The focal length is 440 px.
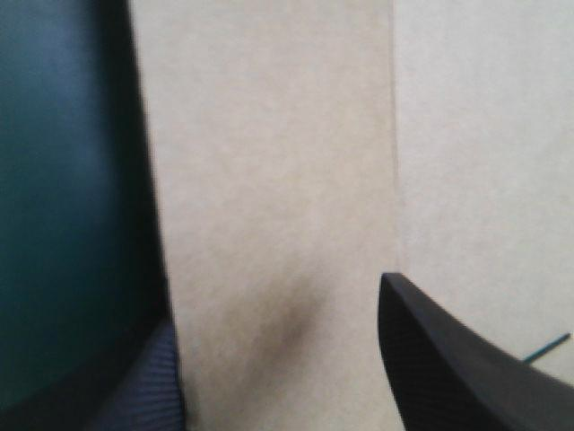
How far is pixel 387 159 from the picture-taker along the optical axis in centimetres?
15.1

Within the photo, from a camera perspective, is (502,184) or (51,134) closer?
(51,134)

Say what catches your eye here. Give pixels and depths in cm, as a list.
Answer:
- board (270, 180): 11.5 cm

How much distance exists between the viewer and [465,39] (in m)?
0.174

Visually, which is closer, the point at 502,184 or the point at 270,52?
the point at 270,52

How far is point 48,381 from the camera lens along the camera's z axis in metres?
0.126

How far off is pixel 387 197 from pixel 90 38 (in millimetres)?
103

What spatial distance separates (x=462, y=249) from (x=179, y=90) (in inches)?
5.82

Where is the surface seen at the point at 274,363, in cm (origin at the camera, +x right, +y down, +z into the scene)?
(-0.2, 4.6, 12.0)

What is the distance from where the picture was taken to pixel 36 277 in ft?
0.394

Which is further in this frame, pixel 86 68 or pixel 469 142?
pixel 469 142

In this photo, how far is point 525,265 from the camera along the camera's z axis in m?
0.216

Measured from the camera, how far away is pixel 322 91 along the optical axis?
126 millimetres

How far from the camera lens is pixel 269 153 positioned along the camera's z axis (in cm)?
11.4

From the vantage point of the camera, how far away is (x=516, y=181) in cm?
20.3

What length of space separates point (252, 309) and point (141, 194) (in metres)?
0.047

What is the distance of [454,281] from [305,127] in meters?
0.116

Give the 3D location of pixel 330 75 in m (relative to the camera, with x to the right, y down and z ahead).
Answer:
(0.013, -0.034, 0.128)
